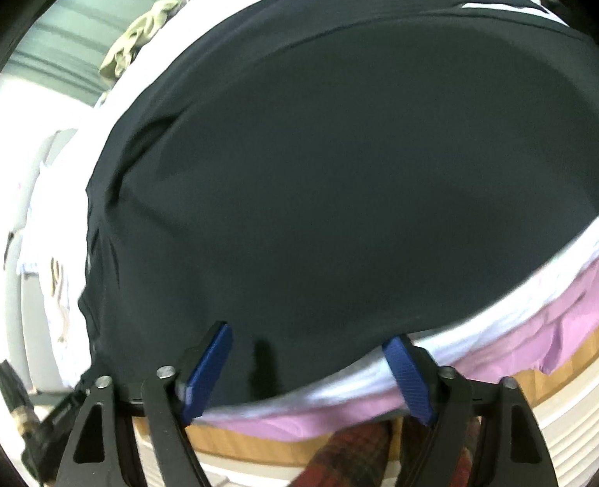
Which one is less deep in the scene, the spot at pixel (x=174, y=286) or the spot at pixel (x=313, y=210)?

the spot at pixel (x=313, y=210)

The spot at pixel (x=312, y=139) or the spot at pixel (x=425, y=319), farther from camera?

the spot at pixel (x=312, y=139)

Need to know if the spot at pixel (x=275, y=170) is further from the camera than the spot at pixel (x=374, y=343). Return a boolean.

true

camera to the spot at pixel (x=365, y=73) distance pls

approx. 11.8 centimeters

how far is it the spot at pixel (x=374, y=343) to the spot at pixel (x=312, y=139)

approx. 11.4 centimeters

